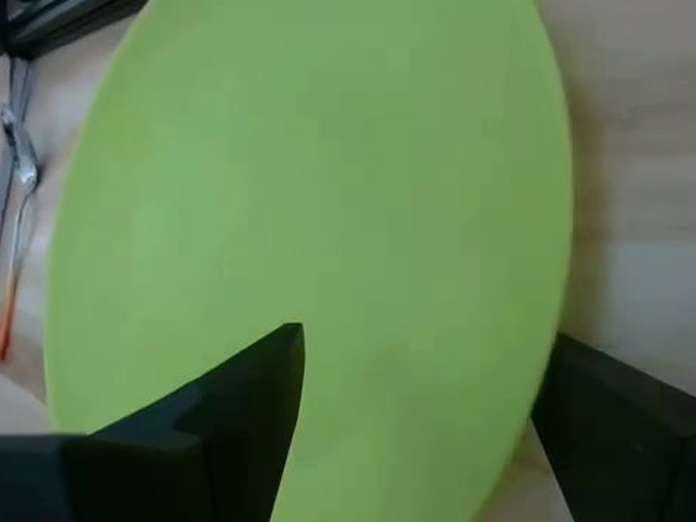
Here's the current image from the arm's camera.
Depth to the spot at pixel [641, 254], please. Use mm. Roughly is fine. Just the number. 97
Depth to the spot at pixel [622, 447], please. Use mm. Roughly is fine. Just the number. 69
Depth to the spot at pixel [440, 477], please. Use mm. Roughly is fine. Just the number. 109
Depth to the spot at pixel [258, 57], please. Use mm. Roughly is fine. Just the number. 184
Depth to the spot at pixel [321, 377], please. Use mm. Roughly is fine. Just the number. 142
